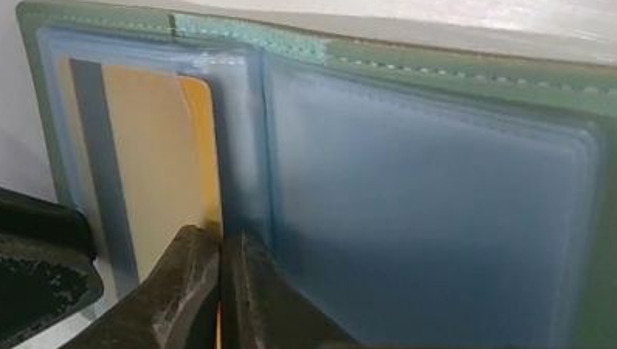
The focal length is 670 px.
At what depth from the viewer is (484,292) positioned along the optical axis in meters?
0.125

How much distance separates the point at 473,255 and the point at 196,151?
0.065 metres

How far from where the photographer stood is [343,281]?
14.3cm

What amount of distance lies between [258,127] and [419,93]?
0.122 feet

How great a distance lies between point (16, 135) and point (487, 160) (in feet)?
0.512

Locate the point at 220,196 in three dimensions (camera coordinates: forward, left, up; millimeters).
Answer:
(151, 20, -5)

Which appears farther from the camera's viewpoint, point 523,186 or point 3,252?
point 3,252

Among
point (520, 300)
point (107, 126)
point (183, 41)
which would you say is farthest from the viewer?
point (107, 126)

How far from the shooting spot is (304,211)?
142 mm

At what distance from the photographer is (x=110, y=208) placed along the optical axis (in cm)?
18.3

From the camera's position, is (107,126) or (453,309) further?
(107,126)

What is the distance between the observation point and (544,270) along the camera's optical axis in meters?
0.117

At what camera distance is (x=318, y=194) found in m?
0.139

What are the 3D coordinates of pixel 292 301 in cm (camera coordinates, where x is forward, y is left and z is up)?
(9.8, 0.3, -1.8)

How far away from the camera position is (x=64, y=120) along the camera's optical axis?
0.184 meters

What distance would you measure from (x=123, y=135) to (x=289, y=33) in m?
0.060

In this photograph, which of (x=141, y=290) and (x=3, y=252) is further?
(x=3, y=252)

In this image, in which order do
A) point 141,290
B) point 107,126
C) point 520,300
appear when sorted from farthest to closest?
1. point 107,126
2. point 520,300
3. point 141,290

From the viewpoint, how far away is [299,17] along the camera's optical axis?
0.431ft

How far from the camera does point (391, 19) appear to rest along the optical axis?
0.121 m

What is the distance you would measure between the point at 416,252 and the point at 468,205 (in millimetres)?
15

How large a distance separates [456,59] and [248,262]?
0.161 ft

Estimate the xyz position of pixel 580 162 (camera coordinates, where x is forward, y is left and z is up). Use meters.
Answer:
(0.108, -0.042, 0.002)
